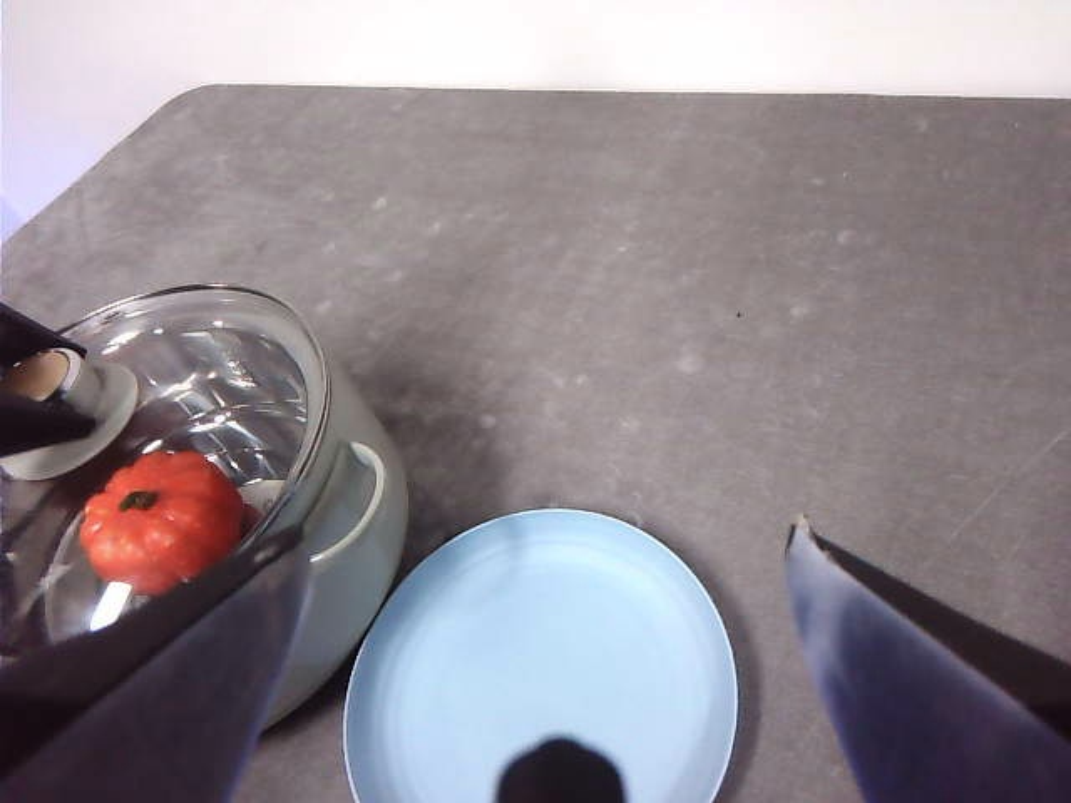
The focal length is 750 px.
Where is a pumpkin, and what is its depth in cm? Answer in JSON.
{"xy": [161, 522], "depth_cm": 38.8}
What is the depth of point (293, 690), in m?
0.384
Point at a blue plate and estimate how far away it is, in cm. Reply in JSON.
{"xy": [553, 623], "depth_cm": 42.0}
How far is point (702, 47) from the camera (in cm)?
70.3
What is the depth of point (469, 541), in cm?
44.0
